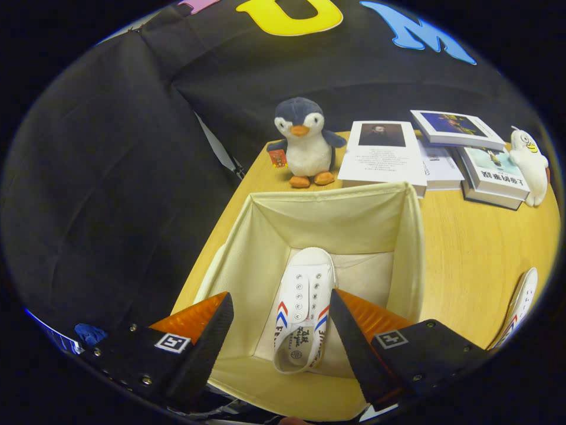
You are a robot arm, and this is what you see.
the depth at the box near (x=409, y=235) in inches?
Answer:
6.2
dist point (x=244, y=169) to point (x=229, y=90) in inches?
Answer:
20.9
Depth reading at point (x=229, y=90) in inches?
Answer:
24.6
